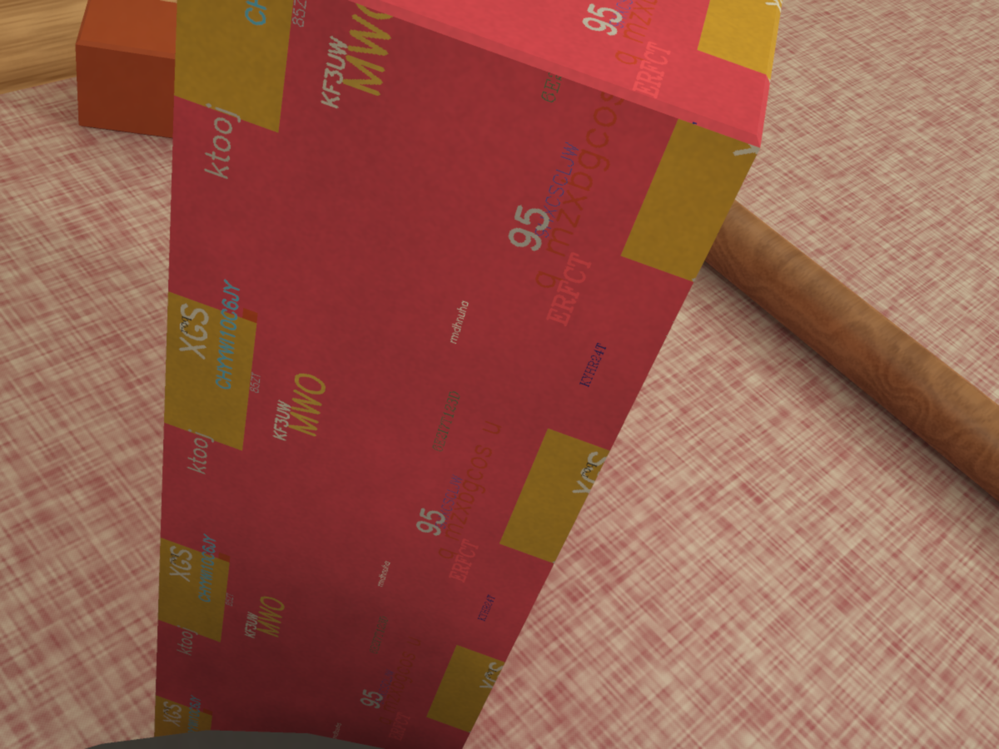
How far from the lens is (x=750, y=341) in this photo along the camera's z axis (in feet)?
1.328

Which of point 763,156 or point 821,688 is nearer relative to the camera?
point 821,688

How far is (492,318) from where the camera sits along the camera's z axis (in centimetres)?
14.0

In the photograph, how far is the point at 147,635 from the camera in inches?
10.76

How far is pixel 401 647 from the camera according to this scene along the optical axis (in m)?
0.199

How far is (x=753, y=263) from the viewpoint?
15.96 inches

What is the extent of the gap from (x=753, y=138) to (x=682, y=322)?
0.291 metres

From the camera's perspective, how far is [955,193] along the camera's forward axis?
512 millimetres

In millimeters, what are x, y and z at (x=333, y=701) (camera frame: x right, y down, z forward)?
(-33, 65, 219)

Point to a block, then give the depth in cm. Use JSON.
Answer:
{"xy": [127, 66], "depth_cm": 38.0}

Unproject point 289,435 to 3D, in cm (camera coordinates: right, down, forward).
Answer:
(-3.2, 0.9, 16.6)

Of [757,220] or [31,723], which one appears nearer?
[31,723]

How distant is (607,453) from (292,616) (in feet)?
0.260

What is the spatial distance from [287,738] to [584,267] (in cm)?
8.7

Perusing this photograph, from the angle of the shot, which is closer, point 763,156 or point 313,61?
point 313,61

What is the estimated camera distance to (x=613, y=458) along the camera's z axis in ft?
1.149

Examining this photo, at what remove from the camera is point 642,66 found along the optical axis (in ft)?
0.391

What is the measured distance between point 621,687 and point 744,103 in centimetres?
20.9
